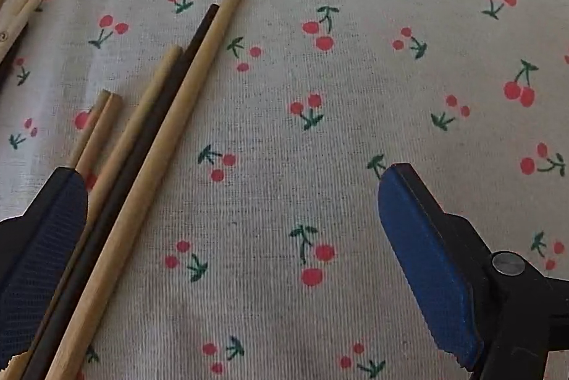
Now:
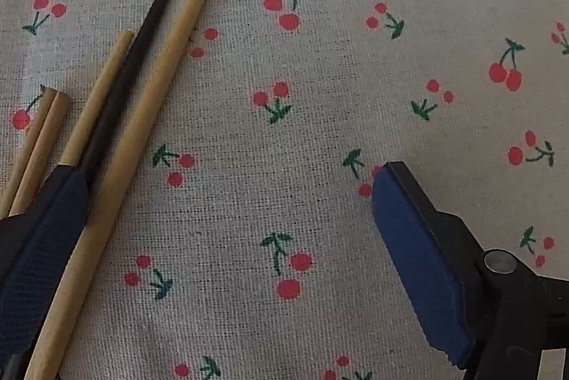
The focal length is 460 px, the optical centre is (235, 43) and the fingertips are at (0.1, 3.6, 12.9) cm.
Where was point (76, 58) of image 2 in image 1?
[136, 69]
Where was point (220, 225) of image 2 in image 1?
[254, 216]
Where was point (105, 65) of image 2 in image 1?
[155, 75]
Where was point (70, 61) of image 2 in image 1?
[129, 71]
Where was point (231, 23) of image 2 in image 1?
[273, 42]
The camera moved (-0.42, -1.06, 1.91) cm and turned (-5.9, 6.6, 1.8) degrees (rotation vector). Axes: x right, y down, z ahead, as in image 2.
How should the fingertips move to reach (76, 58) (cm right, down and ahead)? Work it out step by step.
Match in image 1: (136, 69)
Lens distortion: small
Corrected for the turn = (136, 69) rotated by (5.9, -6.6, -1.8) degrees = (79, 26)
Parallax in y = 26 − 58 = -32 px
Pixels from centre = 26 − 43 = -17 px
Depth = (focal length × move down − pixels from centre × move ahead) / parallax = (460 × (-1.06) − (-17) × 1.91) / (-32) = (-487.6 − (-32.47)) / (-32) = -455.13 / (-32) = 14.2 cm
Right of the camera ≈ -5.1 cm
Down from the camera ≈ 0.5 cm
From the fingertips = (right, down, depth) − fingertips = (-5.1, 0.5, 14.2) − (0.1, 3.6, 12.9) = (-5.2, -3.1, 1.3) cm
Would the fingertips close on that exact spot? no
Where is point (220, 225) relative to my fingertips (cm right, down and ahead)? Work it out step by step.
Match in image 1: (254, 216)
Lens distortion: small
Corrected for the turn = (254, 216) rotated by (5.9, -6.6, -1.8) degrees = (206, 164)
Parallax in y = 164 − 225 = -61 px
Pixels from centre = 164 − 43 = 121 px
Depth = (focal length × move down − pixels from centre × move ahead) / parallax = (460 × (-1.06) − 121 × 1.91) / (-61) = (-487.6 − 231.11) / (-61) = -718.71 / (-61) = 11.8 cm
Right of the camera ≈ -0.4 cm
Down from the camera ≈ 4.9 cm
From the fingertips = (right, down, depth) − fingertips = (-0.4, 4.9, 11.8) − (0.1, 3.6, 12.9) = (-0.5, 1.3, -1.1) cm
Would the fingertips close on that exact spot? yes
